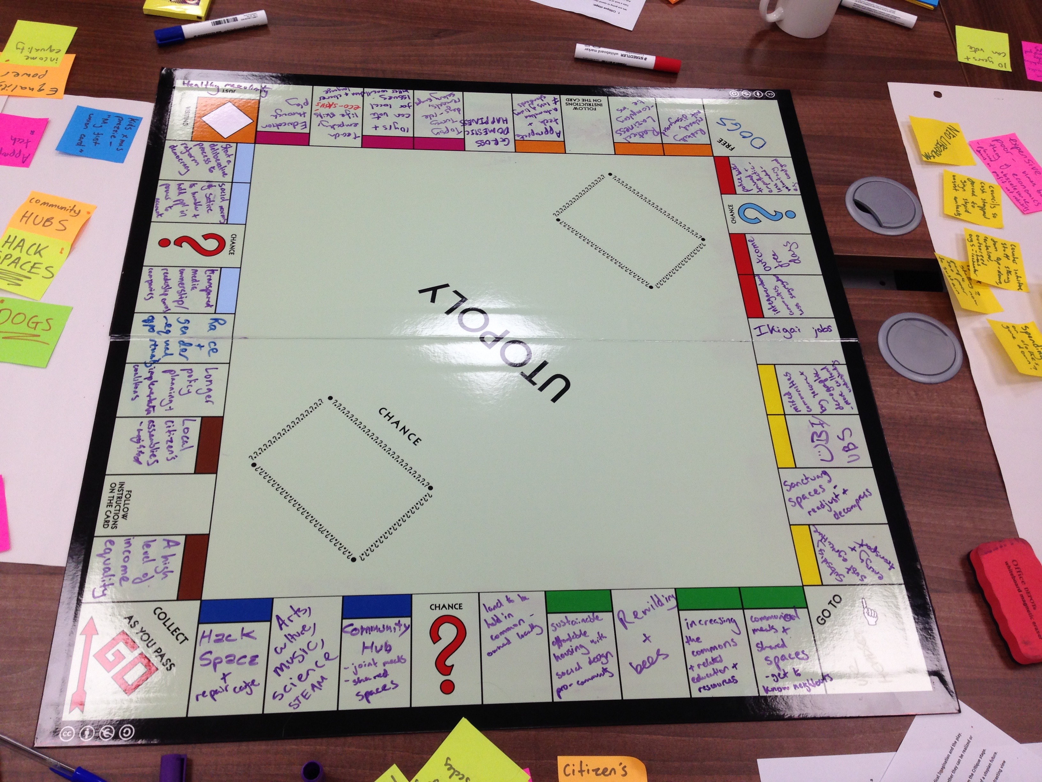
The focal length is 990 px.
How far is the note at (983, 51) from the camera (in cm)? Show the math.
Edge pixels: (956, 43), (1009, 52)
Physical size parallel to the image plane: about 7.7 cm
Size in pixels = sqrt((1009 - 956)^2 + (52 - 43)^2) = 54 px
Distance = focal length * physical size / size in pixels = 990 * 7.7 / 54 = 141.2 cm
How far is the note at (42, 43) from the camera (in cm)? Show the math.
Edge pixels: (0, 61), (76, 28)
Physical size parallel to the image plane: about 10.6 cm
Size in pixels = sqrt((76 - 0)^2 + (61 - 28)^2) = 83 px
Distance = focal length * physical size / size in pixels = 990 * 10.6 / 83 = 126.4 cm
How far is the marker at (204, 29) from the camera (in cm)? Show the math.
Edge pixels: (155, 38), (267, 17)
Physical size parallel to the image plane: about 14.7 cm
Size in pixels = sqrt((267 - 155)^2 + (38 - 17)^2) = 114 px
Distance = focal length * physical size / size in pixels = 990 * 14.7 / 114 = 127.7 cm
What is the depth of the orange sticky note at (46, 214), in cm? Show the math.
Edge pixels: (8, 227), (95, 206)
Physical size parallel to the image plane: about 10.1 cm
Size in pixels = sqrt((95 - 8)^2 + (227 - 206)^2) = 89 px
Distance = focal length * physical size / size in pixels = 990 * 10.1 / 89 = 112.3 cm
